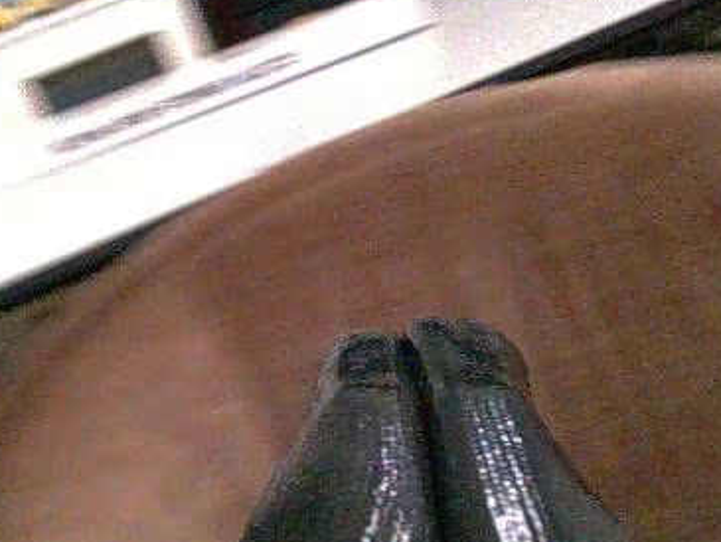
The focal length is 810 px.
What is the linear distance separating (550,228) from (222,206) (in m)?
0.257

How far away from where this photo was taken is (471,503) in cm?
6.5

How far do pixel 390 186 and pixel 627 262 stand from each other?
7.16 inches

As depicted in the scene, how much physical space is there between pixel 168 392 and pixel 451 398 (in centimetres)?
51.9

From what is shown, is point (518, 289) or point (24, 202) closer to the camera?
point (518, 289)

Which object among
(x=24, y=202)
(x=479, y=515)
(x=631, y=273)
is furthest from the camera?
(x=24, y=202)

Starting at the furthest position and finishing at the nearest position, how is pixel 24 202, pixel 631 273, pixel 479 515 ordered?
1. pixel 24 202
2. pixel 631 273
3. pixel 479 515

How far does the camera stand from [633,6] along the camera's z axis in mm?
845

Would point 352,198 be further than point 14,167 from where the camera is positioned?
No

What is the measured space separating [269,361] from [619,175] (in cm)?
28.7

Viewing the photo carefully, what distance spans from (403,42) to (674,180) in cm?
56.0

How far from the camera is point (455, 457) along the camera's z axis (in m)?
0.069

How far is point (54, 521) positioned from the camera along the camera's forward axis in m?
0.499

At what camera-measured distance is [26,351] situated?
60.5cm

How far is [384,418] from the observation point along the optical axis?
0.073m

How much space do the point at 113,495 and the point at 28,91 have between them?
0.962 metres

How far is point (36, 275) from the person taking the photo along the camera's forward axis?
674mm

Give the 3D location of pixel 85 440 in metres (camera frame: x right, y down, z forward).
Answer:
(-0.185, 0.114, 0.534)

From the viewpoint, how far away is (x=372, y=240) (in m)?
0.610

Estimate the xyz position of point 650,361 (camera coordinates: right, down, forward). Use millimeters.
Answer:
(206, 64, 579)

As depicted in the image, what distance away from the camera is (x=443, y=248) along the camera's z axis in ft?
1.980

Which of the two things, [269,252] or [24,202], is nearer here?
[269,252]

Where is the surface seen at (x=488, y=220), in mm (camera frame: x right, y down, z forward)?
(95, -37, 603)
